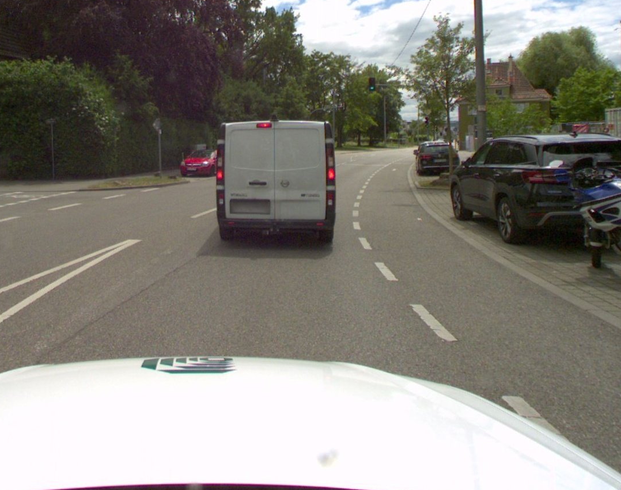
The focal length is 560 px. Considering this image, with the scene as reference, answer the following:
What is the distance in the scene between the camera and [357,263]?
7.77 metres

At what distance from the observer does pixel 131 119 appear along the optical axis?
94.4 feet

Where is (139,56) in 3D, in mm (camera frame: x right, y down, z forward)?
(-9472, -10251, 28948)

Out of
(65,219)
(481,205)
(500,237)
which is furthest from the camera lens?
(65,219)

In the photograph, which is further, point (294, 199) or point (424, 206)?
point (424, 206)

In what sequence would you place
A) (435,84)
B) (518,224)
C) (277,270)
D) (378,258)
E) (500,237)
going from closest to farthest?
(277,270) < (378,258) < (518,224) < (500,237) < (435,84)

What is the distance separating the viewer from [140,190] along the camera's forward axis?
2035 cm

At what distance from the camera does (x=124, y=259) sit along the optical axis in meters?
7.31

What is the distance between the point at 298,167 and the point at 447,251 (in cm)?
241

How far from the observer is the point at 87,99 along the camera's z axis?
24.5 metres

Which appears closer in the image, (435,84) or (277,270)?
(277,270)

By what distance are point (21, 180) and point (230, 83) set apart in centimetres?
2970

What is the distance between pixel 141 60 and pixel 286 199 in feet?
78.0

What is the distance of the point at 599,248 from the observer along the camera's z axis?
837cm

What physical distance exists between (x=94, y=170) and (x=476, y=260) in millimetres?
21151

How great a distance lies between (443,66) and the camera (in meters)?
21.4

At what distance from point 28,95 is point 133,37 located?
26.8 feet

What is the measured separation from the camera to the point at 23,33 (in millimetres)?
32241

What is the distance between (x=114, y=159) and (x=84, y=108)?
2.96 m

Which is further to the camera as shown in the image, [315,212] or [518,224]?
[518,224]

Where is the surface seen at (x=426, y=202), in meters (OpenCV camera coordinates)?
(2.81, -1.13, 15.45)

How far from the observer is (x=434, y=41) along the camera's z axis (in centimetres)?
2082

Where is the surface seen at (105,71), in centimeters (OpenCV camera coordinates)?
(-1209, -995, 3045)
